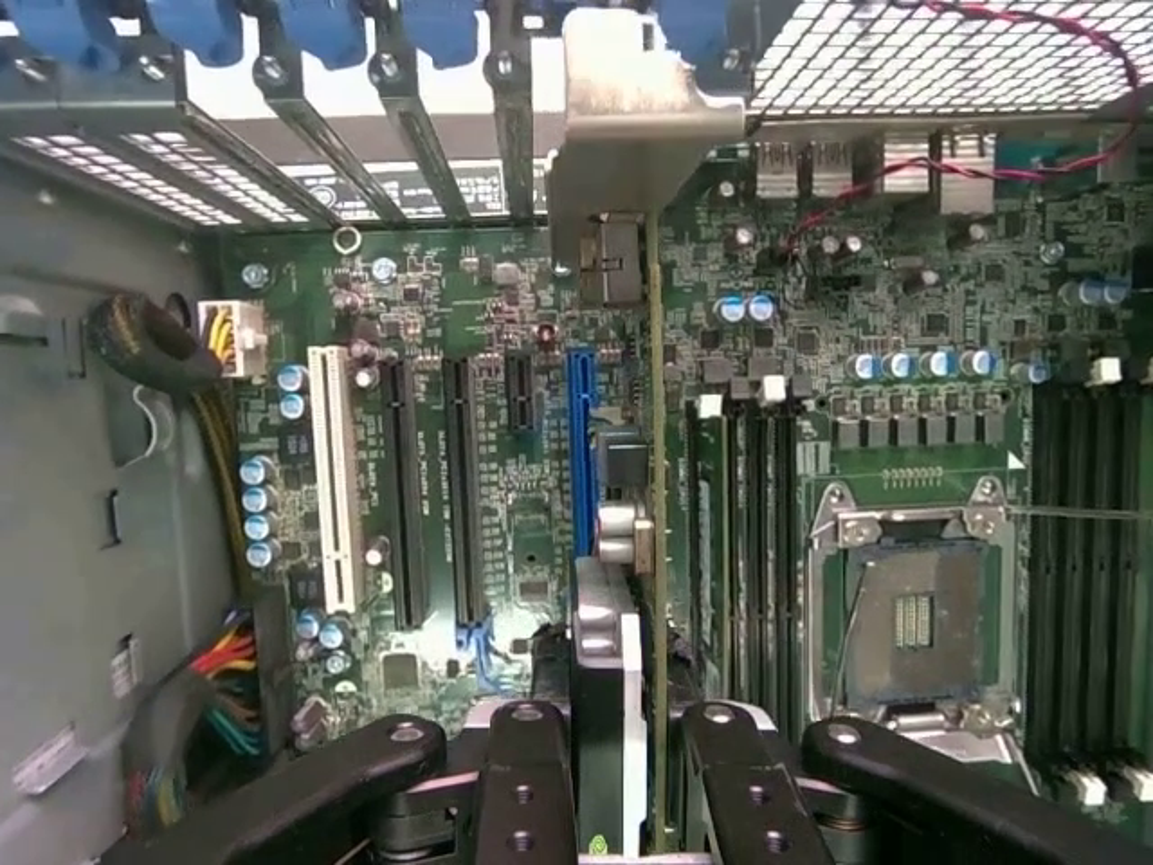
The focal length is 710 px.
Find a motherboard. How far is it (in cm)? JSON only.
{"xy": [903, 382], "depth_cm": 24.3}
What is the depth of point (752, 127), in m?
0.203
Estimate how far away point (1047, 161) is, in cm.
23.3
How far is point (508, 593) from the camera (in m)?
0.242
